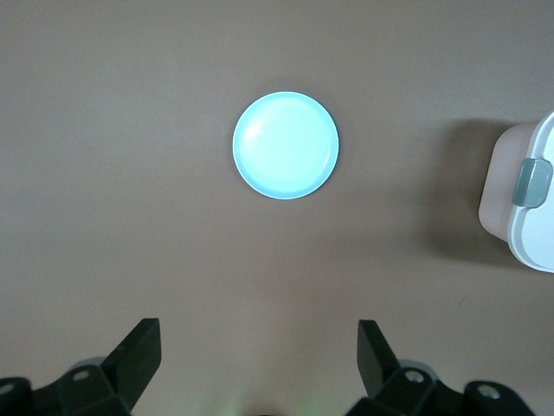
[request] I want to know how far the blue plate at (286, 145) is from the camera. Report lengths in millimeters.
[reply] It's 598 millimeters away.
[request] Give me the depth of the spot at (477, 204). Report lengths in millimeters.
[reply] It's roughly 606 millimeters from the lens.
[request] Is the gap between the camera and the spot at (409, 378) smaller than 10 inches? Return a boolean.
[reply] True
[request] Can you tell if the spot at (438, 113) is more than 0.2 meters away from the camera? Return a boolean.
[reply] True
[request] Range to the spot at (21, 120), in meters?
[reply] Depth: 0.614 meters.
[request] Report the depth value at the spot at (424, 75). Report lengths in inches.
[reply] Its depth is about 22.5 inches.
